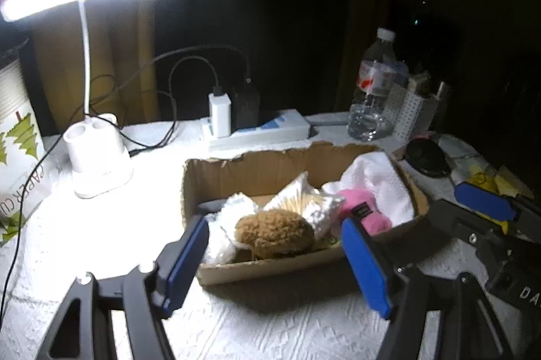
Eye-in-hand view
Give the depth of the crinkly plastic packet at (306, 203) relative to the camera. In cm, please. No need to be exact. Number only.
23
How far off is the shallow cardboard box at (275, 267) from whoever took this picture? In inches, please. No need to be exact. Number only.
7
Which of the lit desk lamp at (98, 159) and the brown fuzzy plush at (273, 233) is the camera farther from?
lit desk lamp
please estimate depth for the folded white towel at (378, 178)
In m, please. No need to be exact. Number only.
0.25
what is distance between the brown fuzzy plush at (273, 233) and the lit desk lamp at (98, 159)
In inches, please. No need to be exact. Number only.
11
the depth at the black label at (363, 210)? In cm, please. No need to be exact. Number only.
24
